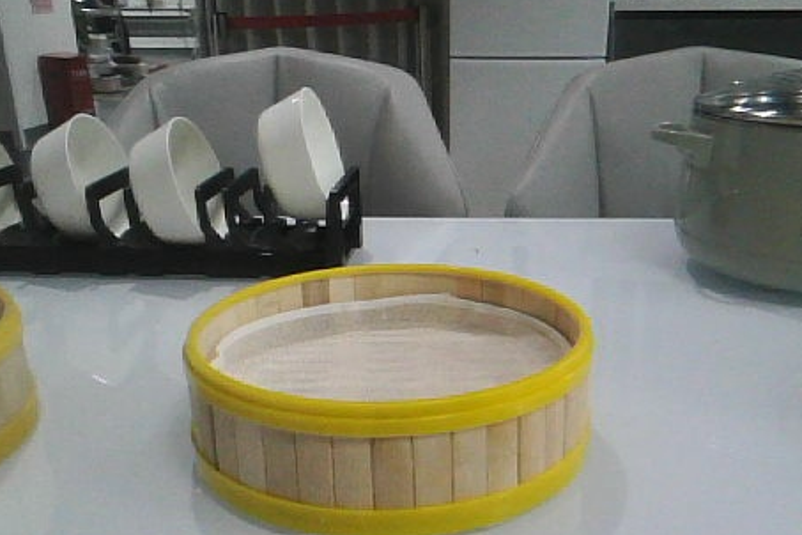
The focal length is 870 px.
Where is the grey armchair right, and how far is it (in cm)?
(599, 144), 108.3 cm
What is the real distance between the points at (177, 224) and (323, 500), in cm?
43.0
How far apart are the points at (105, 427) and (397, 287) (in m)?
0.202
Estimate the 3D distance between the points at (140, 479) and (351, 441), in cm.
14.4
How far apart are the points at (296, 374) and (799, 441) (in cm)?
29.2
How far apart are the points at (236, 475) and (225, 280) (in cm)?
38.0
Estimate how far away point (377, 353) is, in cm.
53.9
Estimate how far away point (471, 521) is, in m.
0.406
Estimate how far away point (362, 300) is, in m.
0.575
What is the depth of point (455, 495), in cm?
39.9
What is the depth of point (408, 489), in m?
0.392
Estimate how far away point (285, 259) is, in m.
0.755
